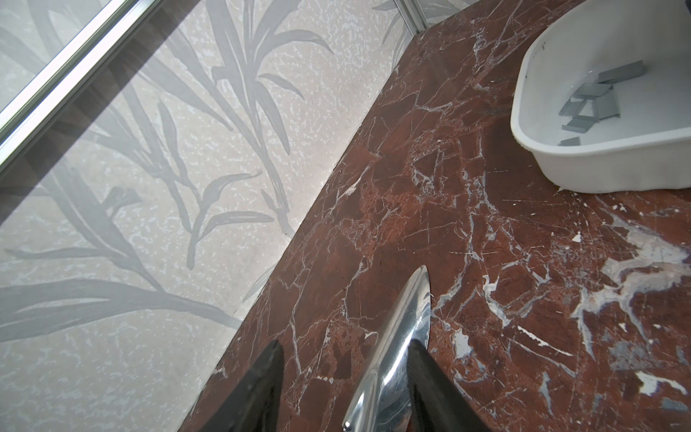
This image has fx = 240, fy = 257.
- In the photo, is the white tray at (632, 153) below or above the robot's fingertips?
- above
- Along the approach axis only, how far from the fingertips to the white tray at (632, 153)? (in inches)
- approximately 3.0 inches
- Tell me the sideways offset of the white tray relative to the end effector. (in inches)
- right 6.6 inches
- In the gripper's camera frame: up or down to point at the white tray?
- up
